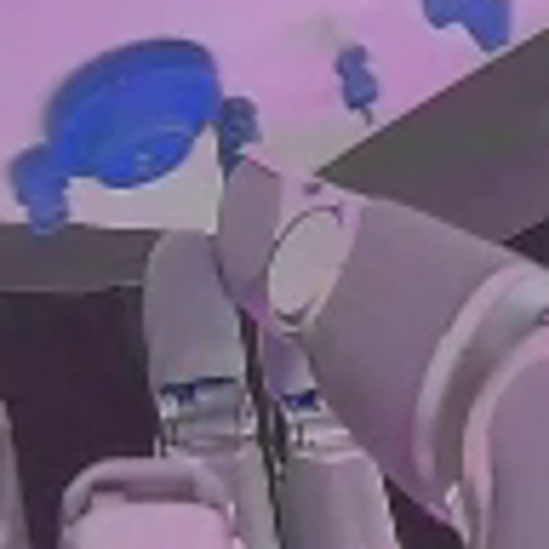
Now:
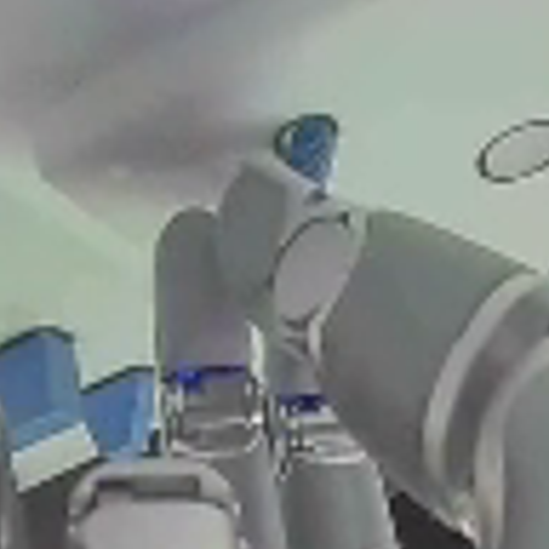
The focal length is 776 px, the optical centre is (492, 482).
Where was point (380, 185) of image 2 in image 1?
out of view
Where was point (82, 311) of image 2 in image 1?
out of view
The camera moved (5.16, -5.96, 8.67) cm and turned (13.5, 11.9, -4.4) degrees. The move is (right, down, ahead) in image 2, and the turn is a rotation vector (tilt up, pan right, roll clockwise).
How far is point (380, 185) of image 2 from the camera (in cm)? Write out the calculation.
In image 1: out of view, so can't triangulate
Estimated depth ≈ 15.8 cm
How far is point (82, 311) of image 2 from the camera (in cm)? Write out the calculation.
In image 1: out of view, so can't triangulate
Estimated depth ≈ 15.9 cm
